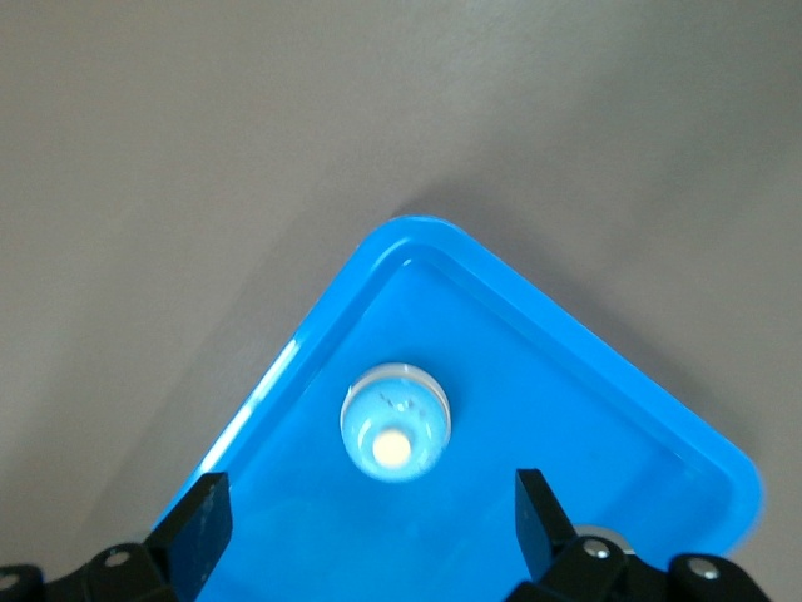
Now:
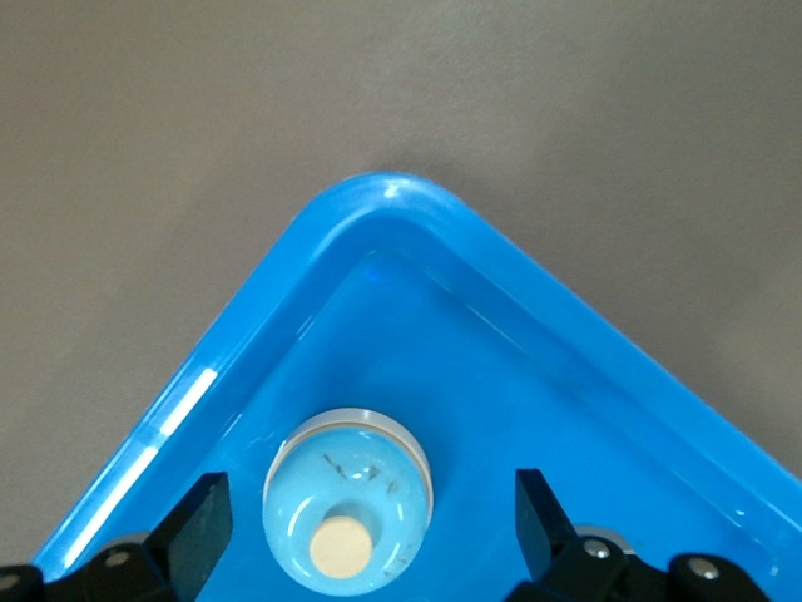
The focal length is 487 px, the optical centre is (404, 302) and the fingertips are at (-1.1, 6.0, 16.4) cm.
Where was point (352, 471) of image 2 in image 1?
[397, 403]
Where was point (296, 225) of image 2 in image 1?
[359, 251]
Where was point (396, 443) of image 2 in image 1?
[425, 386]
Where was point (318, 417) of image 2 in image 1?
[375, 368]
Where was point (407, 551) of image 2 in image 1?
[433, 454]
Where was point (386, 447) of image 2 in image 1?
[418, 389]
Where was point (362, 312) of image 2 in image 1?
[403, 300]
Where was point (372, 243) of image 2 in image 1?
[410, 257]
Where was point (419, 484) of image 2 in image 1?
[439, 411]
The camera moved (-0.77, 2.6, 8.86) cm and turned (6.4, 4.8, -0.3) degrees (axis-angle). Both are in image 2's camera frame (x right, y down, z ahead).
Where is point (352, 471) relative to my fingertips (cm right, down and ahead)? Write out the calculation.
Match in image 1: (397, 403)
Lens distortion: small
Corrected for the turn = (397, 403) rotated by (-6.4, -4.8, 0.3) degrees = (354, 462)
Disparity in y = 462 - 471 = -9 px, too small to triangulate
Depth by eye: about 15.6 cm
Right of the camera = (x - centre x) * depth / focal length = (352 - 404) * 15.6 / 487 = -1.7 cm
Down from the camera = (y - centre y) * depth / focal length = (471 - 302) * 15.6 / 487 = 5.4 cm
Offset = (right, down, depth) - fingertips = (-1.7, 5.4, 15.6) - (-1.1, 6.0, 16.4) = (-0.6, -0.6, -0.8) cm
Is that point where the fingertips would close? yes
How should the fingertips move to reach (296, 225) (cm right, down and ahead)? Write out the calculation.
Match in image 1: (359, 251)
Lens distortion: small
Corrected for the turn = (359, 251) rotated by (-6.4, -4.8, 0.3) degrees = (318, 305)
Disparity in y = 305 - 225 = 80 px
Pixels from centre = 305 - 302 = 3 px
Depth = (focal length * move down - pixels from centre * move ahead) / disparity = (487 * 2.6 - 3 * 8.86) / 80 = (1266.2 - 26.58) / 80 = 1239.62 / 80 = 15.5 cm
Right of the camera = (x - centre x) * depth / focal length = (296 - 404) * 15.5 / 487 = -3.4 cm
Down from the camera = (y - centre y) * depth / focal length = (225 - 302) * 15.5 / 487 = -2.5 cm
Offset = (right, down, depth) - fingertips = (-3.4, -2.5, 15.5) - (-1.1, 6.0, 16.4) = (-2.3, -8.5, -0.9) cm
Is that point where the fingertips would close? no
